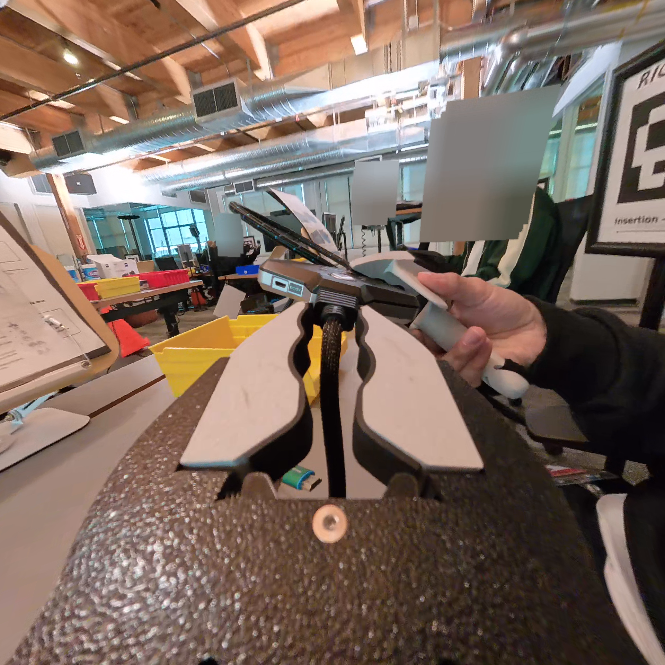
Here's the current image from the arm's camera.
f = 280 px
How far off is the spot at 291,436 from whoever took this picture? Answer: Roughly 69 millimeters
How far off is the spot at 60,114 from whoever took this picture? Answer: Roughly 4560 millimeters
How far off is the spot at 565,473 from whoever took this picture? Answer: Roughly 353 millimeters
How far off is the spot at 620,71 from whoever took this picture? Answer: Roughly 475 millimeters
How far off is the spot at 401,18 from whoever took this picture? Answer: Roughly 3145 millimeters
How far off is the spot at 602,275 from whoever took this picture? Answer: Roughly 3059 millimeters
